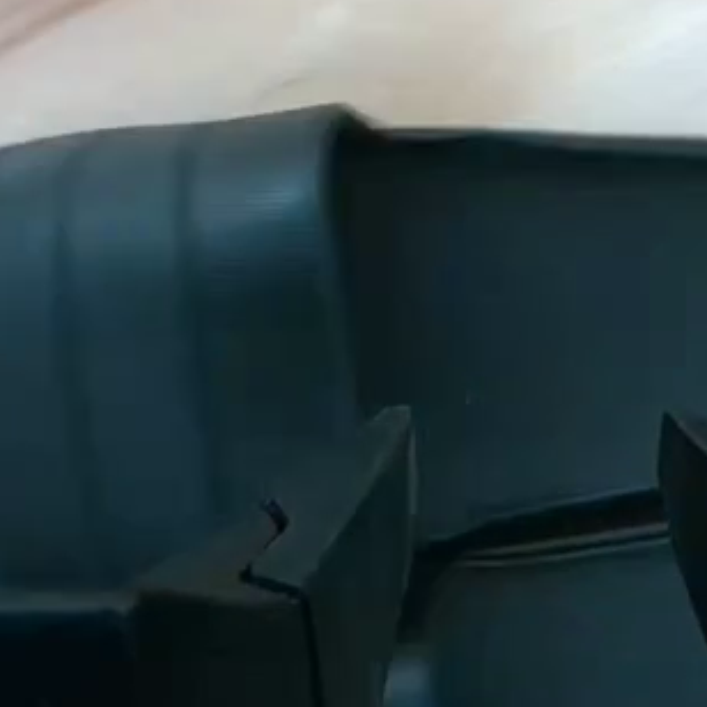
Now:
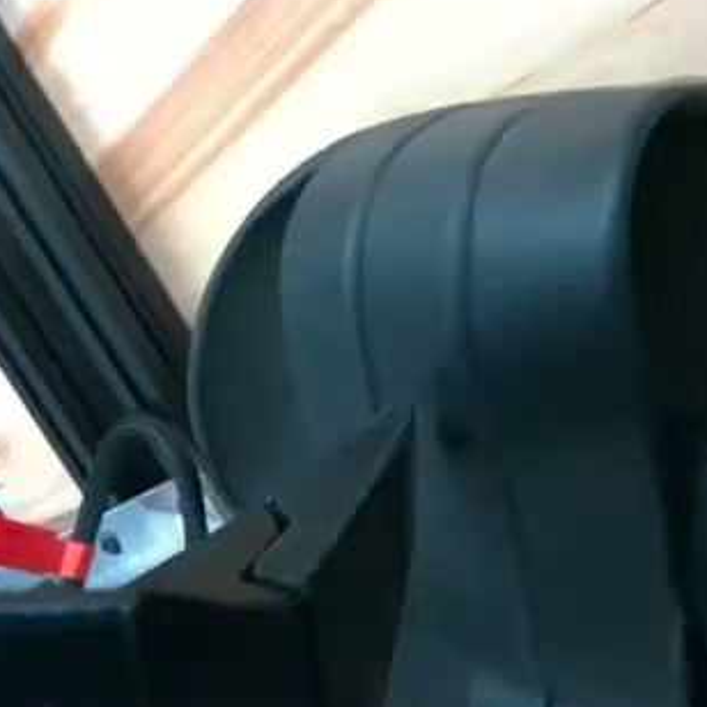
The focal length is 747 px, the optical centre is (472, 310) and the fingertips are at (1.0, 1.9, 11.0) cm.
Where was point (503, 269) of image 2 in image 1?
[234, 238]
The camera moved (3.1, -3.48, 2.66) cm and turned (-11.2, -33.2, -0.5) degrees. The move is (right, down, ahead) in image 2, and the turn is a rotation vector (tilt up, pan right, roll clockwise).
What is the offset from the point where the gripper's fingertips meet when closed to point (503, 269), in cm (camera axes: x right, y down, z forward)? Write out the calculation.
Same point in image 1: (234, 238)
Lens distortion: small
Corrected for the turn = (234, 238) rotated by (11.2, 33.2, 0.5) degrees = (682, 83)
Parallax in y = 83 − 269 = -186 px
Pixels from centre = 83 − 310 = -227 px
Depth = (focal length × move down − pixels from centre × move ahead) ÷ parallax = (747 × (-3.48) − (-227) × 2.66) ÷ (-186) = (-2599.56 − (-603.82)) ÷ (-186) = -1995.74 ÷ (-186) = 10.7 cm
Right of the camera = (x − centre x) × depth ÷ focal length = (503 − 472) × 10.7 ÷ 747 = 0.4 cm
Down from the camera = (y − centre y) × depth ÷ focal length = (269 − 310) × 10.7 ÷ 747 = -0.6 cm
From the fingertips = (right, down, depth) − fingertips = (0.4, -0.6, 10.7) − (1.0, 1.9, 11.0) = (-0.6, -2.5, -0.3) cm
Would the fingertips close on that exact spot? no
